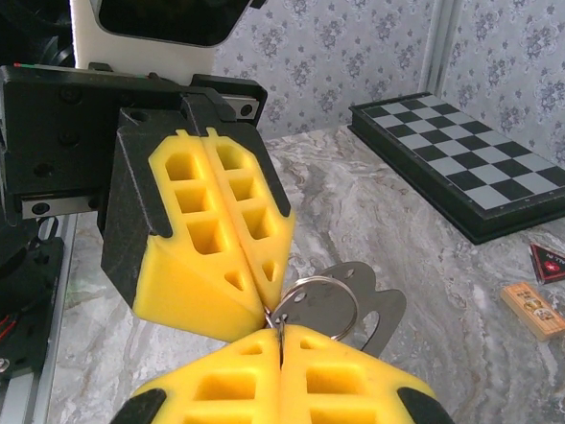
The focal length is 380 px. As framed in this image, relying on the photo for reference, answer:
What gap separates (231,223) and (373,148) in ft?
1.948

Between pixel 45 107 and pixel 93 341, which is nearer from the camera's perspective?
pixel 45 107

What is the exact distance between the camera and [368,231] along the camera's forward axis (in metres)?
0.507

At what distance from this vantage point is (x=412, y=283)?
0.437 metres

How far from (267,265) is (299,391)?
5.3 centimetres

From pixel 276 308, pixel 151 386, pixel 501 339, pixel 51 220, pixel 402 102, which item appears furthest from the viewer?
pixel 402 102

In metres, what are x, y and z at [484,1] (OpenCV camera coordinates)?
(0.361, -0.375, 0.660)

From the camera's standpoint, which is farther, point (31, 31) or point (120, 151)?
point (31, 31)

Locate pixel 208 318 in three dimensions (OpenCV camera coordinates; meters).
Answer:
(-0.021, 0.031, 0.108)

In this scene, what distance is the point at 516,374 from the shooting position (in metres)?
0.350

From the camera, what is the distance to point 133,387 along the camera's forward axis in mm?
355

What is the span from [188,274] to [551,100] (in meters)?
0.693

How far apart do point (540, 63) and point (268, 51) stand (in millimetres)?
447

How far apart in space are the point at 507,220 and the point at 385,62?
0.437m

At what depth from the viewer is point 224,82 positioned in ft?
0.520

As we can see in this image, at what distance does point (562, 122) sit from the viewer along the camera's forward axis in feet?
1.903

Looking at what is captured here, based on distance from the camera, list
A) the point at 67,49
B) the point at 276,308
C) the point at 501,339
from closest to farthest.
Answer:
the point at 276,308, the point at 67,49, the point at 501,339

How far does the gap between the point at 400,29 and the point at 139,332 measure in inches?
27.77

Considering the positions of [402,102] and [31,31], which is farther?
[402,102]

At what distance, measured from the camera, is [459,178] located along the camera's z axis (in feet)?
1.717

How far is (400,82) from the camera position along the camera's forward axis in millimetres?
804

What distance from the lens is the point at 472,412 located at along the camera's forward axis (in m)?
0.326

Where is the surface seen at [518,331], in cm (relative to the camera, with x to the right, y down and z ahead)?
(24.0, 12.2, 38.4)
